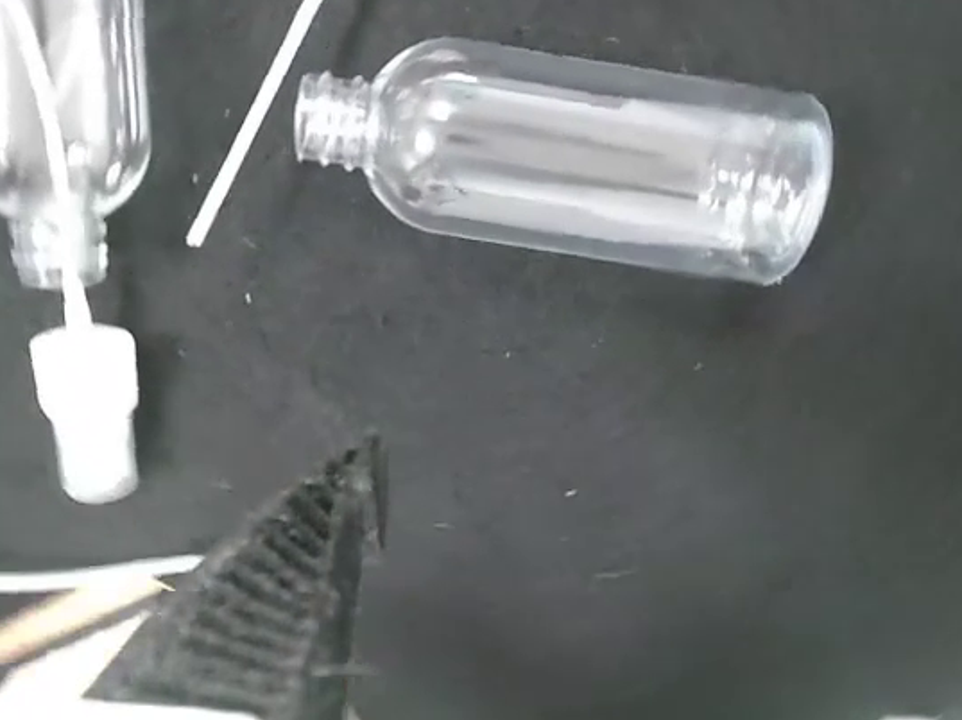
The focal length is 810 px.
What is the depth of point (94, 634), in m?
0.237
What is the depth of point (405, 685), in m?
0.250
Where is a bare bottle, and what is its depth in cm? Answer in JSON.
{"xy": [566, 154], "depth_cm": 18.2}
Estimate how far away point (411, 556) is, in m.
0.236
